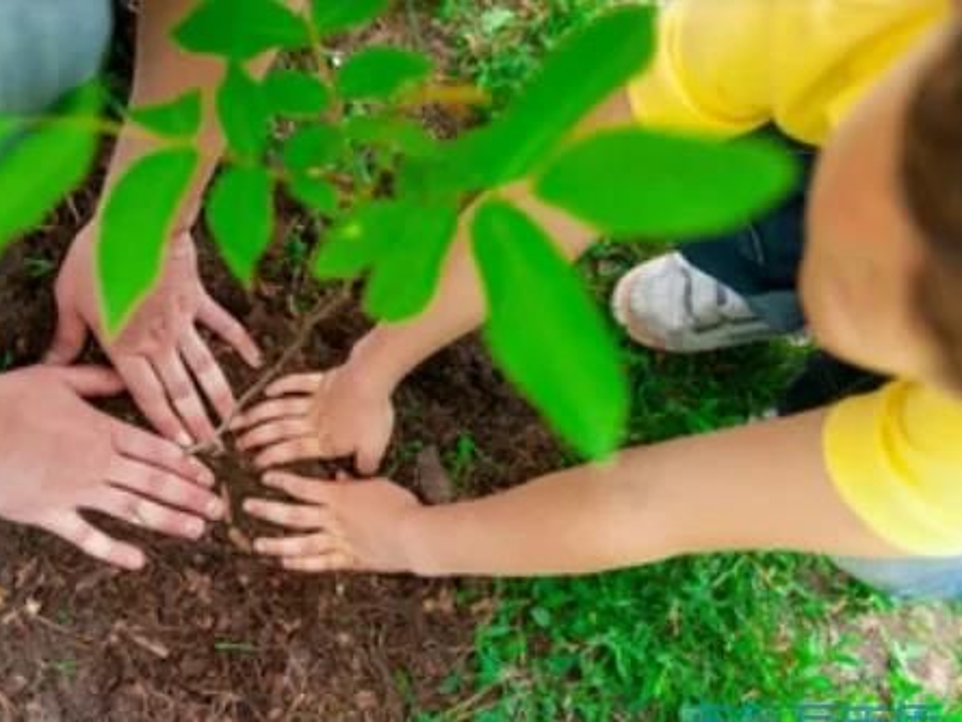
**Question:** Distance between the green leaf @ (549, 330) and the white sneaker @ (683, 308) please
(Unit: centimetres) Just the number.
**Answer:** 89.3

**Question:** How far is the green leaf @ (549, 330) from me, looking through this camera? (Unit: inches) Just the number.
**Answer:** 46.8

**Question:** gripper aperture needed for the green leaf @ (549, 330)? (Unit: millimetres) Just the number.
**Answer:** 54

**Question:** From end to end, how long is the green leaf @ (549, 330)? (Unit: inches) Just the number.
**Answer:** 5.3

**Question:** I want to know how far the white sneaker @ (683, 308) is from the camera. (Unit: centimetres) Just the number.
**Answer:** 206.1

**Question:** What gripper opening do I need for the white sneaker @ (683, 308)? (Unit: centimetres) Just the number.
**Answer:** 7.3

